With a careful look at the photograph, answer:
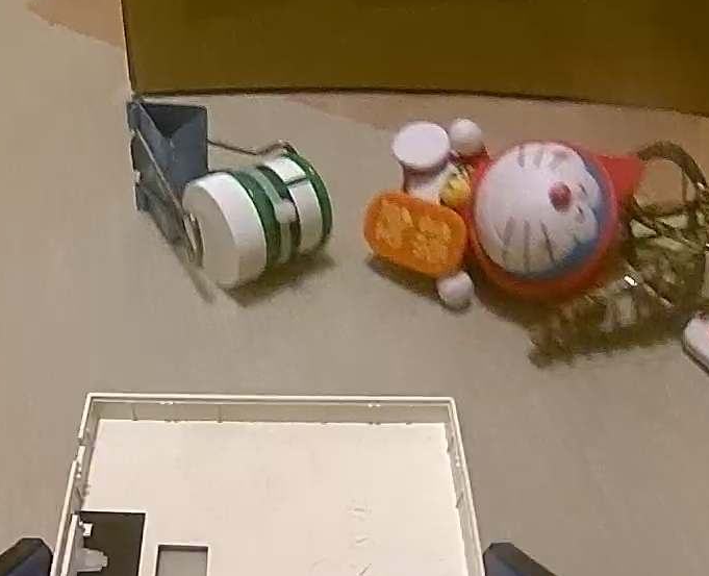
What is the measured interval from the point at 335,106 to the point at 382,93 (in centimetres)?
2.3

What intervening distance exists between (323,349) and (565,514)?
7.7 cm

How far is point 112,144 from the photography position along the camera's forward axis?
0.276 m

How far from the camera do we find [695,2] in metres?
0.291

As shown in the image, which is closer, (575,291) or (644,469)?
(644,469)

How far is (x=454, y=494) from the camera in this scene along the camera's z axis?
16.5 centimetres

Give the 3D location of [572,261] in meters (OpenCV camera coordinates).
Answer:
(0.058, -0.008, 0.201)

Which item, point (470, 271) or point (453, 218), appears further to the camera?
point (470, 271)

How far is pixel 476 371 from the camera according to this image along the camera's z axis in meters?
0.205

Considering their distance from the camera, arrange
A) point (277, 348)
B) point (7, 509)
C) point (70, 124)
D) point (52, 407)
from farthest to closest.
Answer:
1. point (70, 124)
2. point (277, 348)
3. point (52, 407)
4. point (7, 509)

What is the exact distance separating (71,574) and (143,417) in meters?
0.043

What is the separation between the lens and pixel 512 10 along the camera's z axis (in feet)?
0.954

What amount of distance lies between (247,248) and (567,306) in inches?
3.42

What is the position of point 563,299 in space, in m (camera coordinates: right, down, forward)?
(0.059, 0.002, 0.215)

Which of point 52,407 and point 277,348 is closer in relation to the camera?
point 52,407

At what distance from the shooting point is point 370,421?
17.8cm

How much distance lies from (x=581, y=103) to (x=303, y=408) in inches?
8.41

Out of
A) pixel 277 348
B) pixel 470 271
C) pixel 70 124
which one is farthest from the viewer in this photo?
pixel 70 124

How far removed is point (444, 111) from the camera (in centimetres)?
30.5

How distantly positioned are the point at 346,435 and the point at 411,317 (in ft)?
0.176

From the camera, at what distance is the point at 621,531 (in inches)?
6.71

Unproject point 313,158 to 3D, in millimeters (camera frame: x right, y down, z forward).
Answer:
(-14, -46, 274)

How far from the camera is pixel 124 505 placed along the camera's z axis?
158 millimetres
